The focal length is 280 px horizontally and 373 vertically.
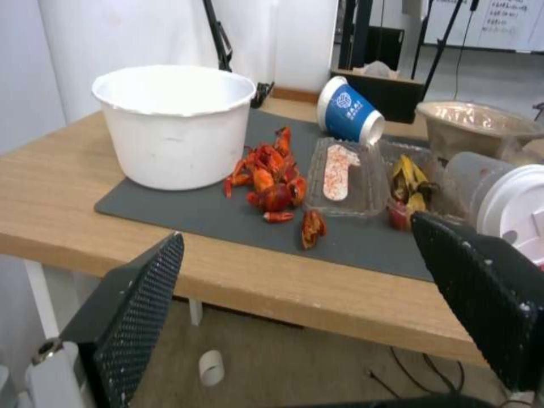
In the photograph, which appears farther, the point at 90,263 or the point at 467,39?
the point at 467,39

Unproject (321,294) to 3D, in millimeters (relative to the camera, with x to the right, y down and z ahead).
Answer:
(42, 56, 243)

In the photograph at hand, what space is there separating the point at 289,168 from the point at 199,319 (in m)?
0.85

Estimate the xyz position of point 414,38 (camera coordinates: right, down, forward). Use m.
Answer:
(1.180, -1.086, 2.313)

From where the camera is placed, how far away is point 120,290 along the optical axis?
83 mm

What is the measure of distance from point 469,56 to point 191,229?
2.91 m

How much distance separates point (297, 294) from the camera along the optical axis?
241 millimetres

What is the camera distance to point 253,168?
37.2cm

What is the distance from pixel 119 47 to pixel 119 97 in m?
0.55

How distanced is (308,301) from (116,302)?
17.9 cm

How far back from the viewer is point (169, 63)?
812 millimetres

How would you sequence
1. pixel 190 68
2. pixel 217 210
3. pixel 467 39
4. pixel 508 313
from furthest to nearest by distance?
pixel 467 39
pixel 190 68
pixel 217 210
pixel 508 313

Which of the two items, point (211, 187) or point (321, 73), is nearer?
point (211, 187)

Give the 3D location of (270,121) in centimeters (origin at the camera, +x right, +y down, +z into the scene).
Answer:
(-0.7, -13.6, 57.1)

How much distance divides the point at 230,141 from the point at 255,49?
486 millimetres

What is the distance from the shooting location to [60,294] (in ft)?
1.39

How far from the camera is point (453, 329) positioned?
0.23m

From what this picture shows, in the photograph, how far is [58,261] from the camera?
26.2 cm

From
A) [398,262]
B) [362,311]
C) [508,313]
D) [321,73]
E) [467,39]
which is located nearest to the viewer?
[508,313]

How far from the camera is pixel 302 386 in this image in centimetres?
93.5

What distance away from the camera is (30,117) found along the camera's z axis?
81.9cm

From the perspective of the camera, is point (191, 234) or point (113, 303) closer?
point (113, 303)

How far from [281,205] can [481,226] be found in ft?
0.68
